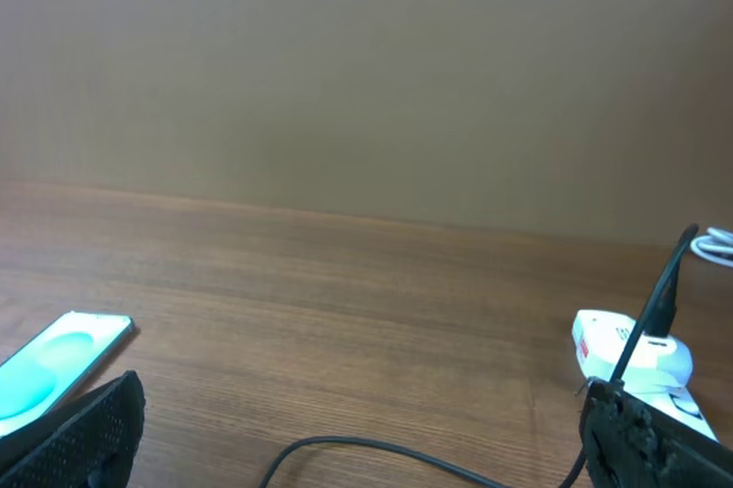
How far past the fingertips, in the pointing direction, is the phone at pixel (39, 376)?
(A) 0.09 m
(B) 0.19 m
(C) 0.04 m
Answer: B
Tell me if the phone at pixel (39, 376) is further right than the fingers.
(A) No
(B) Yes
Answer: A
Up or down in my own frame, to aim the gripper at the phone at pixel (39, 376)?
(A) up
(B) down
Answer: B
